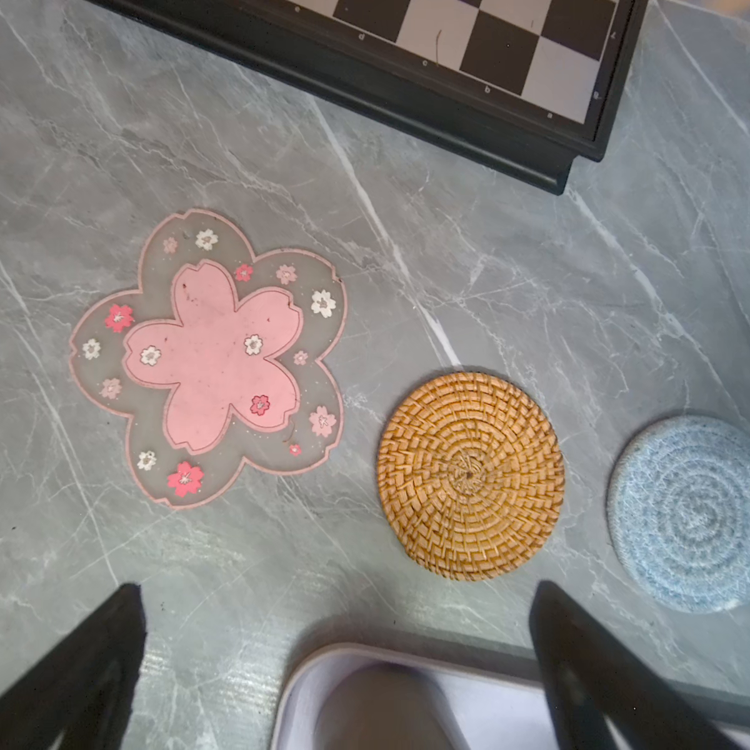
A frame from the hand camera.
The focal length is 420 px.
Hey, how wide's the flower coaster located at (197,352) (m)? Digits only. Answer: 0.14
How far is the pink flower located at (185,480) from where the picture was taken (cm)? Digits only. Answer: 23
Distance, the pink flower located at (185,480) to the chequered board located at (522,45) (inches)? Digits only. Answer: 11
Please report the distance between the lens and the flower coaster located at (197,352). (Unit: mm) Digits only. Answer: 236
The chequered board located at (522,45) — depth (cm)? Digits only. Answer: 22
